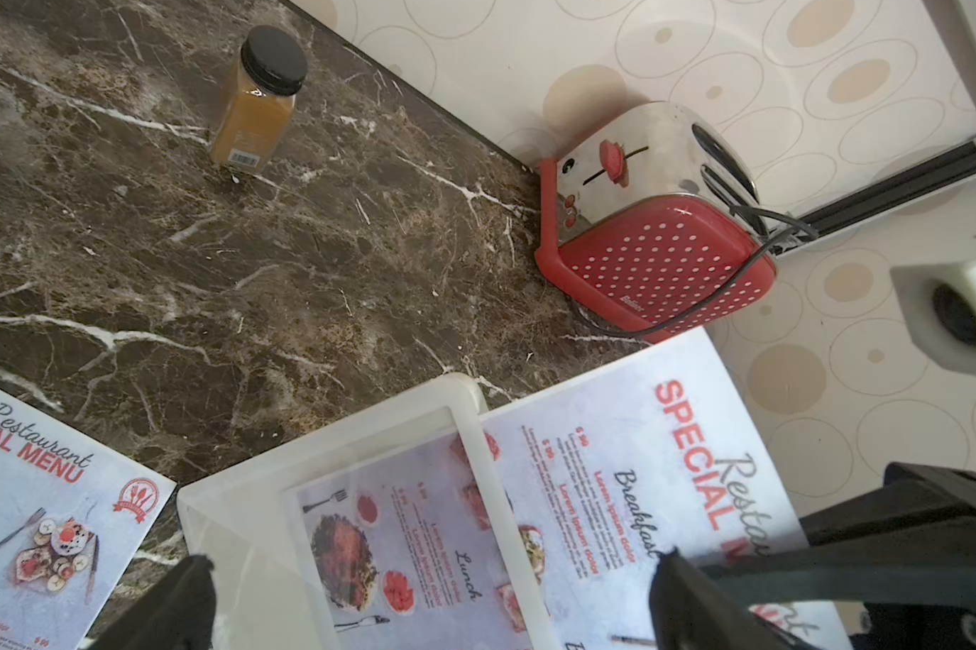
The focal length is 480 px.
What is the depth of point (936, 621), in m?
0.13
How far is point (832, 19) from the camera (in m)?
0.52
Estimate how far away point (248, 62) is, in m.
0.32
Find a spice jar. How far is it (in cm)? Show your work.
Location: (267, 75)
Edge pixels: (233, 164), (283, 31)
Apparent size = sqrt((283 - 233)**2 + (164 - 31)**2) = 142 px
Real size ~ 10.2 cm
Distance = focal length * real size / apparent size = 480 * 10.2 / 142 = 34.5 cm
